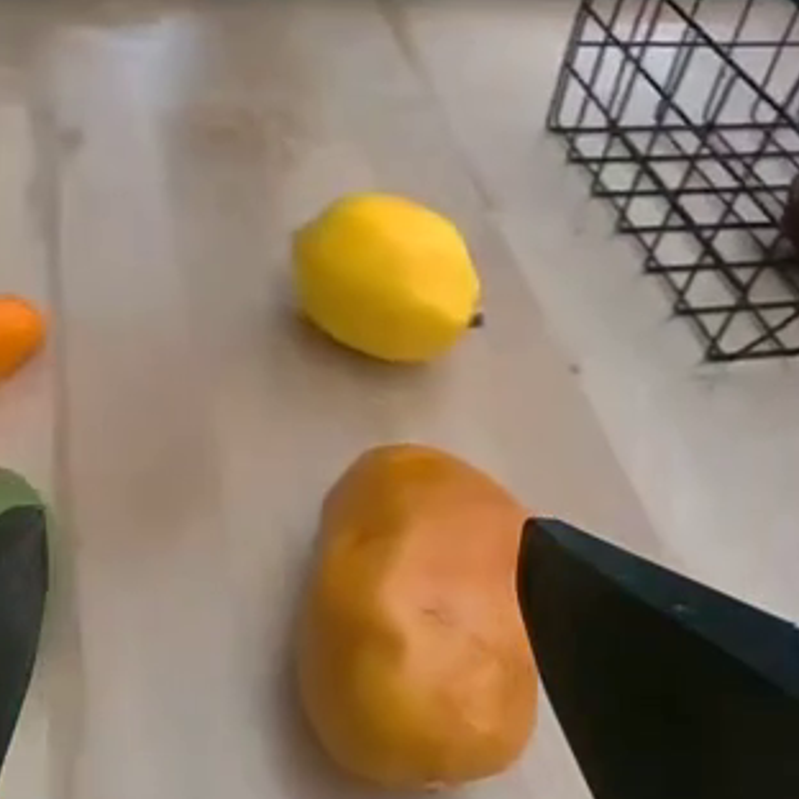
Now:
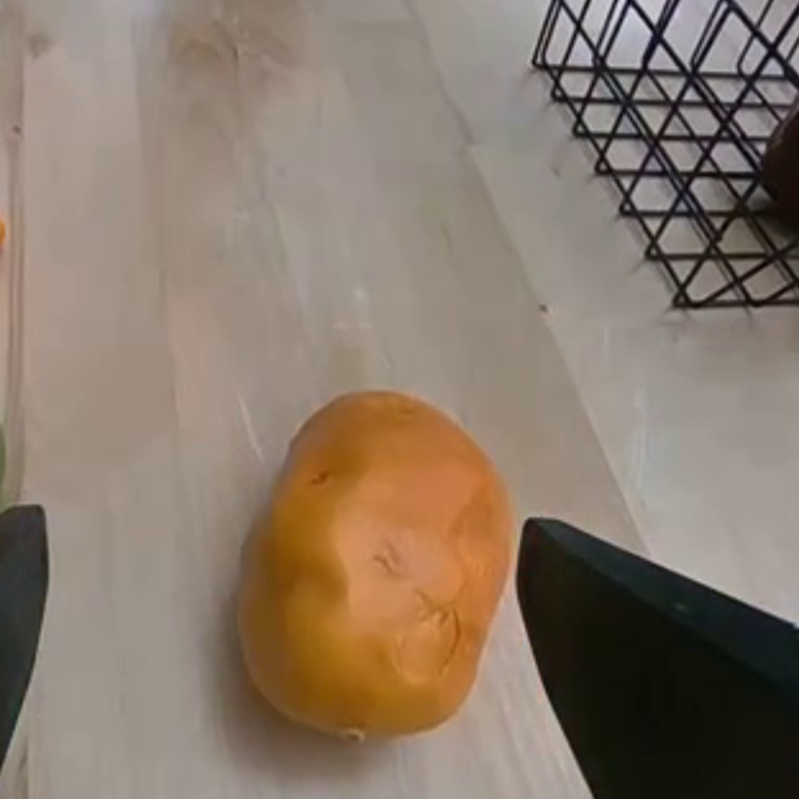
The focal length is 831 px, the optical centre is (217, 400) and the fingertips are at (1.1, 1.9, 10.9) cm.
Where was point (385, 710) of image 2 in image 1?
[458, 759]
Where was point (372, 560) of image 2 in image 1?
[424, 614]
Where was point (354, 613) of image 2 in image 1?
[416, 667]
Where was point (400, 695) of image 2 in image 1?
[471, 742]
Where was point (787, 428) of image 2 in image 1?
out of view
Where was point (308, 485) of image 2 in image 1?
[351, 547]
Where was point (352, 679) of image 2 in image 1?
[424, 732]
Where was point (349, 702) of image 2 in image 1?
[416, 758]
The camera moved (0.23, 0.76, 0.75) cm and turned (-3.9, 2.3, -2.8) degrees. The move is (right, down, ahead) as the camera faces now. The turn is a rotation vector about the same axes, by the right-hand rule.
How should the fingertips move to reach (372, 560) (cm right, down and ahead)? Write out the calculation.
In image 1: (424, 614)
Lens distortion: small
Corrected for the turn = (424, 614) rotated by (3.9, -2.3, 2.8) degrees = (377, 562)
Shift in x = 377 - 372 = 5 px, too small to triangulate
Depth by eye ~ 18.0 cm
Right of the camera = (x - centre x) * depth / focal length = (372 - 217) * 18.0 / 831 = 3.4 cm
Down from the camera = (y - centre y) * depth / focal length = (560 - 400) * 18.0 / 831 = 3.5 cm
From the fingertips = (right, down, depth) - fingertips = (3.4, 3.5, 18.0) - (1.1, 1.9, 10.9) = (2.3, 1.6, 7.1) cm
Between the fingers? no
